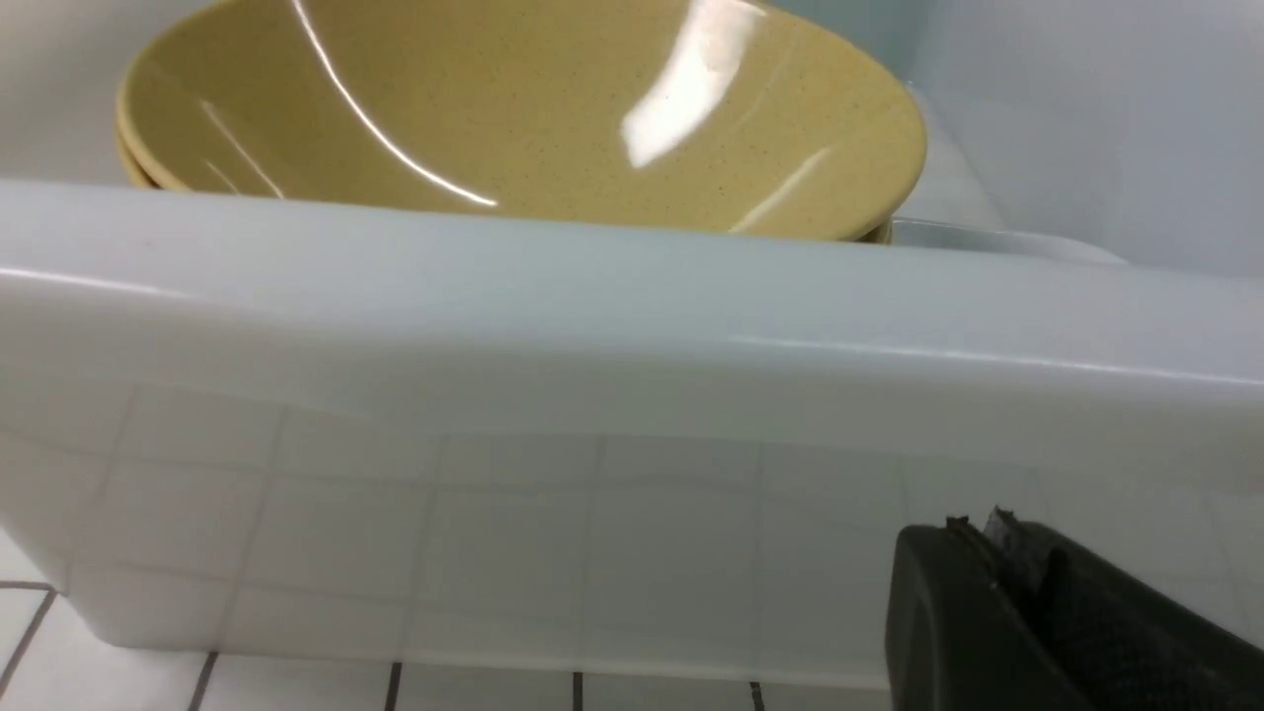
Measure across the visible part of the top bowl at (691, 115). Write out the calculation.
True size ≈ 22.0 cm
Edge pixels: (129, 71), (923, 130)
Size in the image = sqrt((923 - 129)^2 + (130 - 71)^2) = 796 px
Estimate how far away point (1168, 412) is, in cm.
11.5
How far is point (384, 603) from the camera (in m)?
0.20
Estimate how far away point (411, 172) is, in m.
0.32
